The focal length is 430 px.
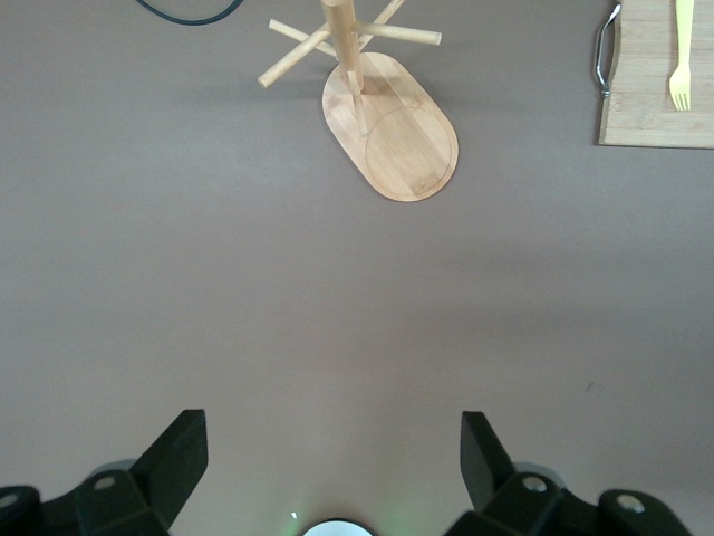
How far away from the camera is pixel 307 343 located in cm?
66.4

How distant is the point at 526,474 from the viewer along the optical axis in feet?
0.367

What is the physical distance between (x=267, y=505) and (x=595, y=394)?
1.831 feet

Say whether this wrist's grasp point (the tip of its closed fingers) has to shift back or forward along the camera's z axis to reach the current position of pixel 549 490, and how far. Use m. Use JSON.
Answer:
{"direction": "back", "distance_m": 0.063}

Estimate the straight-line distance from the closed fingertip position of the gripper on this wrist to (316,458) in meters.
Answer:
0.588

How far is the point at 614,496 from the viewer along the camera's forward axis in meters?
0.099

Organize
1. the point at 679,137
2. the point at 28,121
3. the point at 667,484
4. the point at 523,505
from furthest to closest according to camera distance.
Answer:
1. the point at 667,484
2. the point at 28,121
3. the point at 679,137
4. the point at 523,505

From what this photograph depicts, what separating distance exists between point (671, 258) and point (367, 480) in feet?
1.884

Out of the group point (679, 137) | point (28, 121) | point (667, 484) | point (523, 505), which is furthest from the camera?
point (667, 484)

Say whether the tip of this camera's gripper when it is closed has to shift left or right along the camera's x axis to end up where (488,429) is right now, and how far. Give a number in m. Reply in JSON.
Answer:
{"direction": "right", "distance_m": 0.050}

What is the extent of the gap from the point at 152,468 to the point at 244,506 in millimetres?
705

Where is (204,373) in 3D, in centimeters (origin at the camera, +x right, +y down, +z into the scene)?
(-24.5, 15.8, 67.8)

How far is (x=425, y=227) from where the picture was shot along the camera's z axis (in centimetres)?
62.8

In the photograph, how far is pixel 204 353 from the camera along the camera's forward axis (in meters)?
0.672

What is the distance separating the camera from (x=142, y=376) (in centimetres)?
68.3

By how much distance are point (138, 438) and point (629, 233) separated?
82.4cm

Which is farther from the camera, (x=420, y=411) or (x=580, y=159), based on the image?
(x=420, y=411)

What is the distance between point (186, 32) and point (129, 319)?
427 millimetres

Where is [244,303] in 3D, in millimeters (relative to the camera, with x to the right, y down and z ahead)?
(-175, 46, 656)

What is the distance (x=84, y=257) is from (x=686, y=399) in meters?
0.948

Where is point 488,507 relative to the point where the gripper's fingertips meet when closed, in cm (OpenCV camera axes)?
(4.0, -0.9, -6.6)

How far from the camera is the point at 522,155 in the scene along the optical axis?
1.989 ft

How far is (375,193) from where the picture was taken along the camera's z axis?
62.2 centimetres

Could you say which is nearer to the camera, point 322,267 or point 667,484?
point 322,267

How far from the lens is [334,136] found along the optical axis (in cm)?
61.0

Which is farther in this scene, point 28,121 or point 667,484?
point 667,484

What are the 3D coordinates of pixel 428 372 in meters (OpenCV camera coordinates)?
(0.105, 0.153, 0.666)
